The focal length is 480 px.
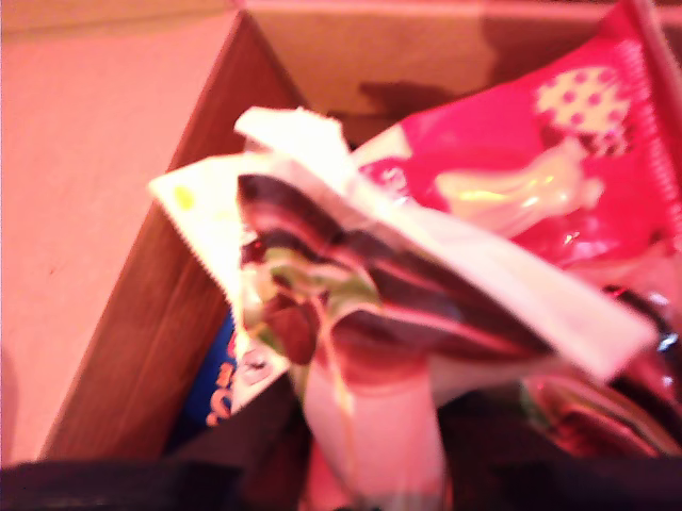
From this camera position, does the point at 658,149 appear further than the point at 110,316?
No

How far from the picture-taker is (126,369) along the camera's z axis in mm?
171

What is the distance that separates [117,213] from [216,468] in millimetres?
129

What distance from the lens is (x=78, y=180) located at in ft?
0.628

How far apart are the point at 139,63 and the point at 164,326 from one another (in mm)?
108

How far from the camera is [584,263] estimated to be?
0.408 ft

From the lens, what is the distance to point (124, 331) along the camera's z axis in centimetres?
16.6

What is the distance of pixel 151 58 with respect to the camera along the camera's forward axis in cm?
19.4

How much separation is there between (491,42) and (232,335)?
0.142 meters

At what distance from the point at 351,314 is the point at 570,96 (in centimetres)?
8.1

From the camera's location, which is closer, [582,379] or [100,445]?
[582,379]

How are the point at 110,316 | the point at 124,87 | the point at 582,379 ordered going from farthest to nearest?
1. the point at 124,87
2. the point at 110,316
3. the point at 582,379

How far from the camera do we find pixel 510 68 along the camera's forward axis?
0.157m

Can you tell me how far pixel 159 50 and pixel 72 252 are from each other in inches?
3.40

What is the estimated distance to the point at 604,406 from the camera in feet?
0.344

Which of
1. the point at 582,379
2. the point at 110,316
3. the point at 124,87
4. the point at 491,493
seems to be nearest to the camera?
the point at 491,493

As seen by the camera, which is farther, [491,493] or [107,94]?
[107,94]

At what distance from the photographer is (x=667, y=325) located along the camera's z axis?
0.368 ft

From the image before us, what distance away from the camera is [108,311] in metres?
0.159

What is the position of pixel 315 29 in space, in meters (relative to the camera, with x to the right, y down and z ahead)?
(-0.012, -0.085, 0.177)

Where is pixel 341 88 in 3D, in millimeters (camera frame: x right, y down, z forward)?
(-3, -73, 205)

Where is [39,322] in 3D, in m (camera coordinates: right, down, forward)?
(-0.109, 0.021, 0.172)

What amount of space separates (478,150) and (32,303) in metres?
0.164
